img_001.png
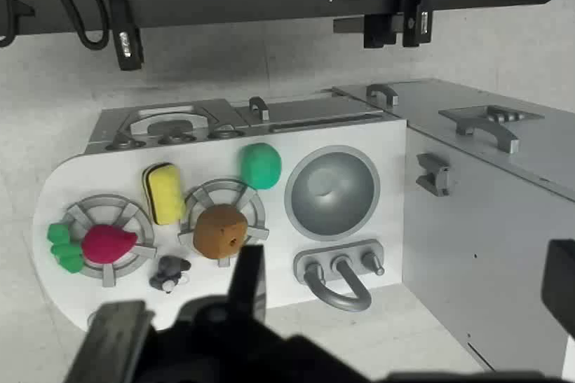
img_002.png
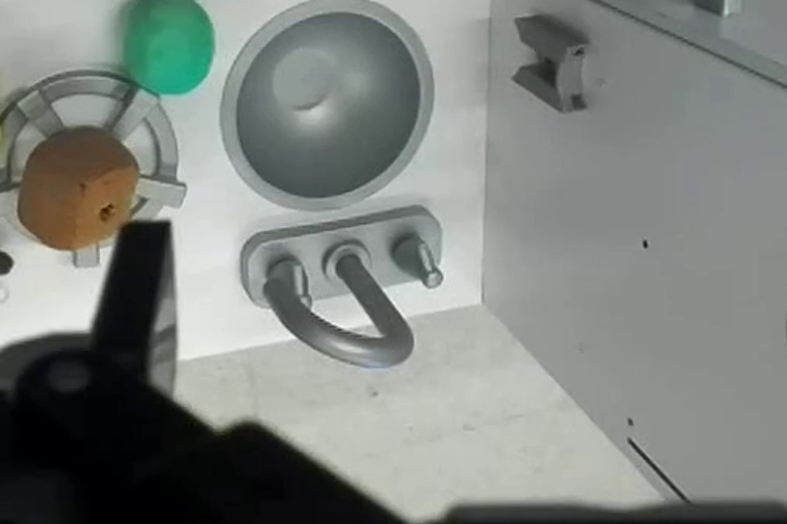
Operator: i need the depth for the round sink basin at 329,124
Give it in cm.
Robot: 86.1
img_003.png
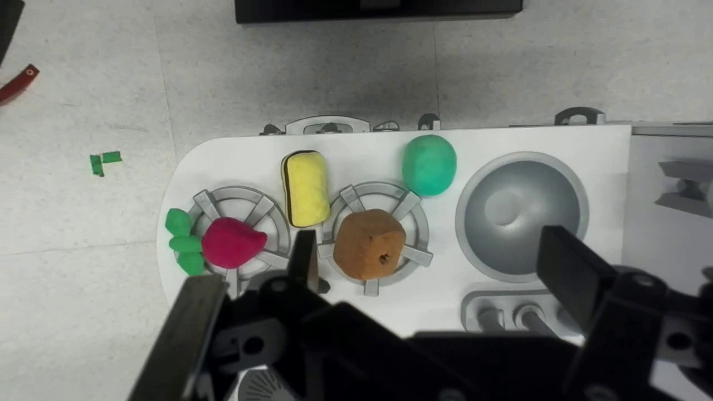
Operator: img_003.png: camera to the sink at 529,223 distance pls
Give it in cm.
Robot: 53.6
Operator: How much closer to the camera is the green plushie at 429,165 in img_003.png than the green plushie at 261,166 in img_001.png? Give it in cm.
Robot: 28.1
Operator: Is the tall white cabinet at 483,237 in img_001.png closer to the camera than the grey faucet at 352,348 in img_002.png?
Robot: yes
